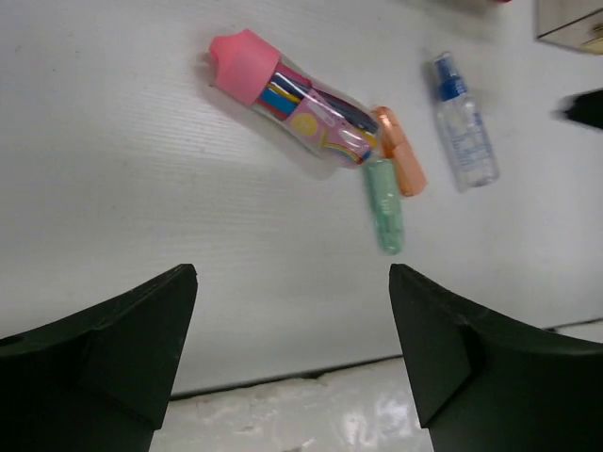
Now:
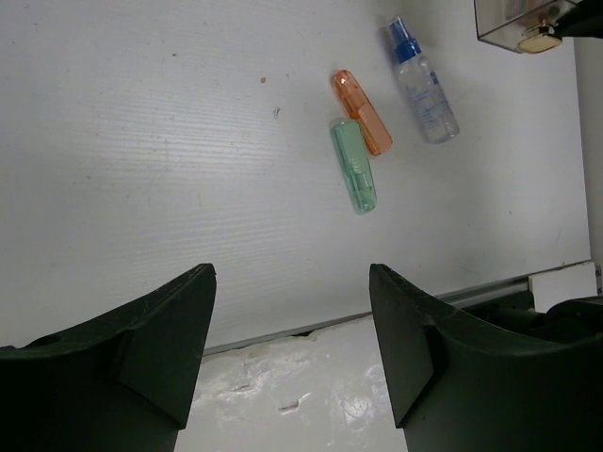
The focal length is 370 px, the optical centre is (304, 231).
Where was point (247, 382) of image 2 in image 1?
[251, 424]
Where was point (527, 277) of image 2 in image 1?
[553, 329]
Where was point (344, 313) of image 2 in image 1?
[358, 357]
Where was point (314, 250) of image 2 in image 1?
[333, 291]
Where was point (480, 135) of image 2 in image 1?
[519, 178]
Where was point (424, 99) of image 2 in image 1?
[464, 140]
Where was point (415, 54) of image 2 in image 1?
[460, 93]
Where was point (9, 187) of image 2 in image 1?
[36, 215]
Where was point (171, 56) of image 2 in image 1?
[208, 87]
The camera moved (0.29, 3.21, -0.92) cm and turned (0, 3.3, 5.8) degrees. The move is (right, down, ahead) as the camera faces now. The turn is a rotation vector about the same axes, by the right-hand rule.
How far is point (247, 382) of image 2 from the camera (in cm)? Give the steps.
In image 1: (251, 424)
Lens distortion: small
With the camera's turn undone = (251, 424) rotated by (0, -3.3, -5.8) degrees = (249, 431)
Disparity in y = 431 − 382 = 49 px
Pixels from centre = 431 − 231 = 200 px
Depth = (focal length × move down − pixels from centre × move ahead) ÷ disparity = (370 × 3.21 − 200 × (-0.92)) ÷ 49 = (1187.7 − (-184)) ÷ 49 = 1371.7 ÷ 49 = 28.0 cm
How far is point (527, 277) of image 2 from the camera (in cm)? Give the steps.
In image 1: (553, 329)
Lens distortion: small
With the camera's turn undone = (553, 329) rotated by (0, -3.3, -5.8) degrees = (531, 302)
Disparity in y = 302 − 277 = 25 px
Pixels from centre = 302 − 231 = 71 px
Depth = (focal length × move down − pixels from centre × move ahead) ÷ disparity = (370 × 3.21 − 71 × (-0.92)) ÷ 25 = (1187.7 − (-65.32)) ÷ 25 = 1253.02 ÷ 25 = 50.1 cm
